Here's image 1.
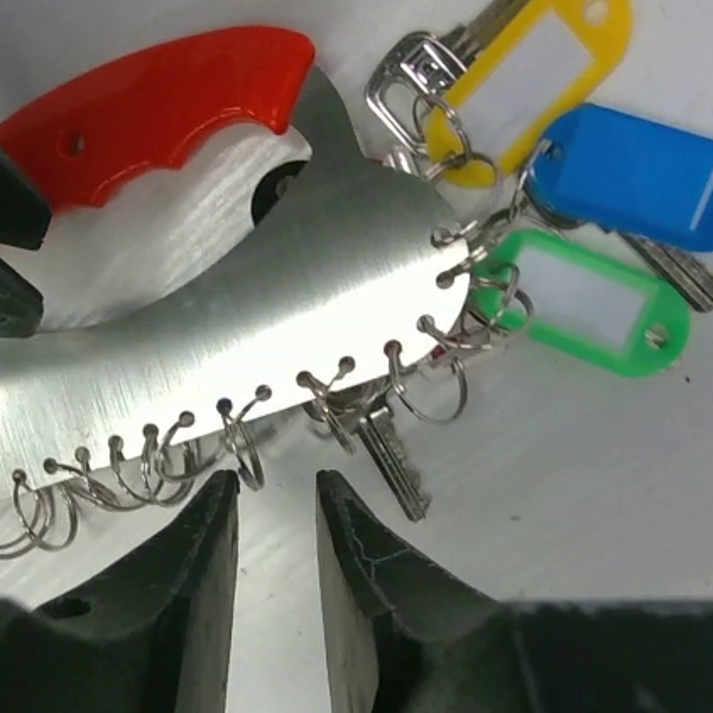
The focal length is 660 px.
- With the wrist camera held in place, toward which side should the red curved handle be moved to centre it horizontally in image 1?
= right
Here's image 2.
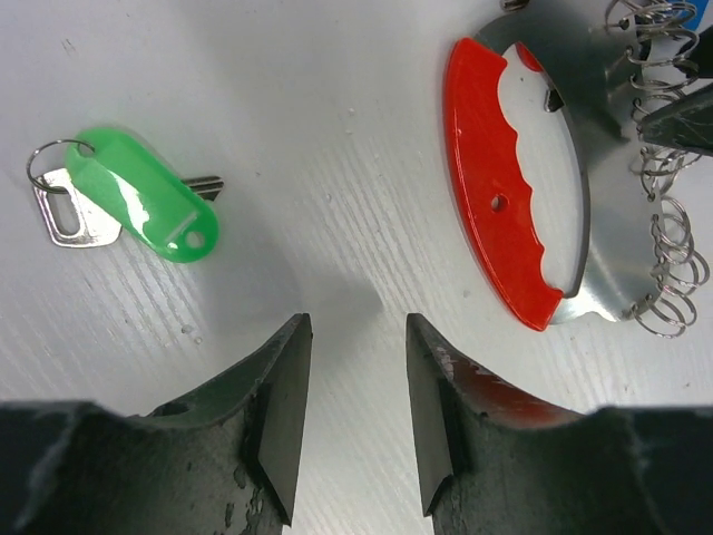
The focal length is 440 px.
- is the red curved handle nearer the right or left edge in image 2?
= right
